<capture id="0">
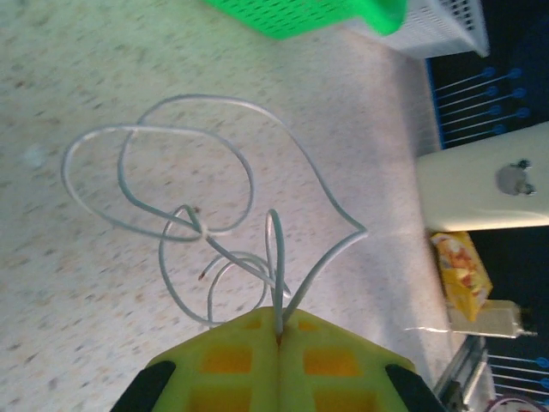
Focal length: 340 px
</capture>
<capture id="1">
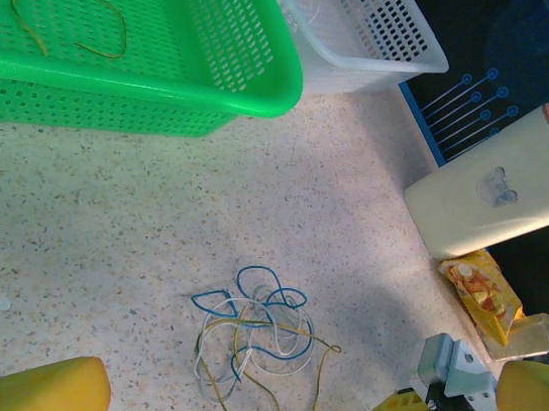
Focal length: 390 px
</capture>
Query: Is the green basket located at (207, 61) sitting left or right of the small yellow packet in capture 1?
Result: Left
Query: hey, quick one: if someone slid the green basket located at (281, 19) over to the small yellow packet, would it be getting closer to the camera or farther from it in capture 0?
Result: Farther
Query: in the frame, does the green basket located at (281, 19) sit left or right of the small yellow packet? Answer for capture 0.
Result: Left
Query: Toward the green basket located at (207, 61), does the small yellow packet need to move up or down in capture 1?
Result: Up
